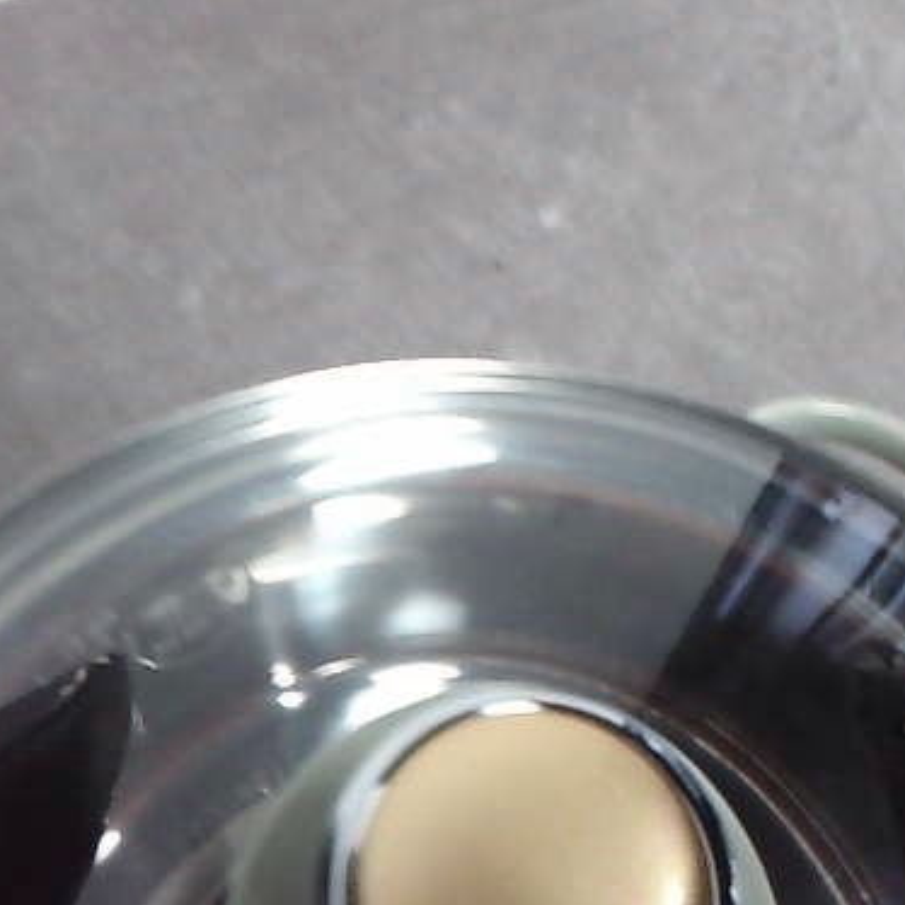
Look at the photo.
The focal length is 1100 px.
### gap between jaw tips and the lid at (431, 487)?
10.3 cm

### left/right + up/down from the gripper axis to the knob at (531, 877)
0.3 cm right; 1.3 cm down

